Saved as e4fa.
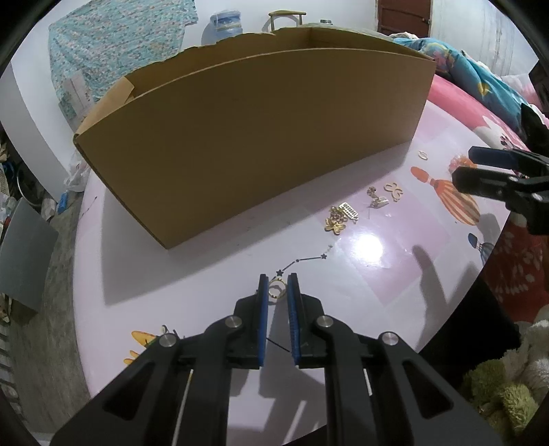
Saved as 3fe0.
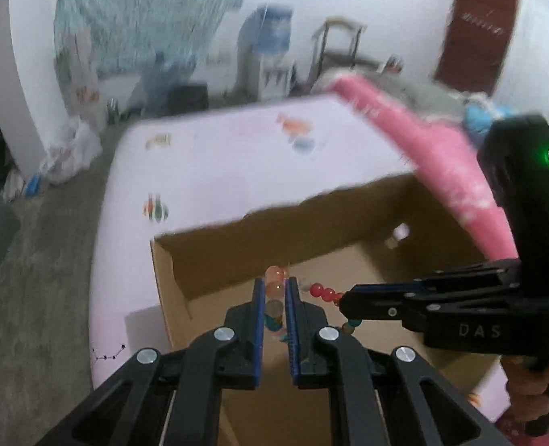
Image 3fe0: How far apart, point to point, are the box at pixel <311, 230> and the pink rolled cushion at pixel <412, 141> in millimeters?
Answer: About 388 millimetres.
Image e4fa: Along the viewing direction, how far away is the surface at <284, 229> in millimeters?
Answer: About 152 millimetres.
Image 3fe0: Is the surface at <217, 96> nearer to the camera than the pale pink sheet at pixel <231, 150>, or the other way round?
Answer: The pale pink sheet at pixel <231, 150>.
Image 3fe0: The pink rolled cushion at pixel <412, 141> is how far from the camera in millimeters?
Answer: About 471 millimetres.
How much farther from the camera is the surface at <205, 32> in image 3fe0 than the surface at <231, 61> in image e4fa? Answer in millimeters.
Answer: 1220 millimetres.
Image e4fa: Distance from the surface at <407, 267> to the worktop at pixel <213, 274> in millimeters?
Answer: About 137 millimetres.
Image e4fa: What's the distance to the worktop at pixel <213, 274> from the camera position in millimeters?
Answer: About 138 millimetres.
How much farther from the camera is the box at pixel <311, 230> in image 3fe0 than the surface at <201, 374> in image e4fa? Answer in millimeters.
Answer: 216 millimetres.
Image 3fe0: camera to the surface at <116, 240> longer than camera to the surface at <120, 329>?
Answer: Yes.
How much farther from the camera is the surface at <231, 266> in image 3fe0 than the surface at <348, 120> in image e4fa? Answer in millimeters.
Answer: 111 millimetres.
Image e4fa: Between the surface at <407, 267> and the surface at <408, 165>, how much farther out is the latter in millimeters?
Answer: About 52 millimetres.
